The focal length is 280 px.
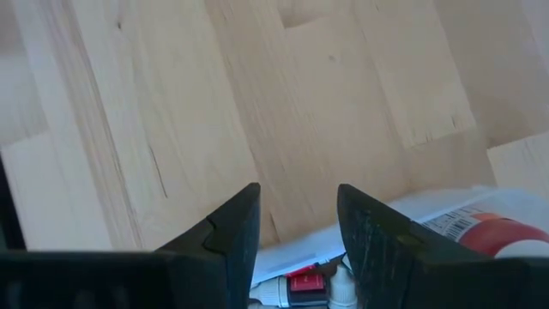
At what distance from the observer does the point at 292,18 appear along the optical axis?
0.179 m

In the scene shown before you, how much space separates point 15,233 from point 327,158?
0.236m

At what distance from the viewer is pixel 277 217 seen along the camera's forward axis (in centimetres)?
18.5

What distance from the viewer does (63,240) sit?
0.200m

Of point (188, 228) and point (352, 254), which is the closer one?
point (352, 254)

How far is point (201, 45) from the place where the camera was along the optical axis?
0.610 feet

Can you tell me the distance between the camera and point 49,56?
198 millimetres

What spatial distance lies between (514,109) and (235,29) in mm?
181

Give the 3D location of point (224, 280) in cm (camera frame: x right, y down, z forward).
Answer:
(-1.1, 2.8, 6.1)

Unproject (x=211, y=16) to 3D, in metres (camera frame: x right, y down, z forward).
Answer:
(-0.042, -0.092, 0.184)

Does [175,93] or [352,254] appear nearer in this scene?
[352,254]

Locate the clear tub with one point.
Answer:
(412, 213)

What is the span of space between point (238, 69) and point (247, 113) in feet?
0.097

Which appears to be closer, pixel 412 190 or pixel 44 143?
pixel 412 190

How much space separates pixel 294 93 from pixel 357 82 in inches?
1.59

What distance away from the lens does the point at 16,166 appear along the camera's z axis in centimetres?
20.5

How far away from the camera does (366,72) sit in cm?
17.6

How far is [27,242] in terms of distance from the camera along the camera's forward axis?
0.670 ft
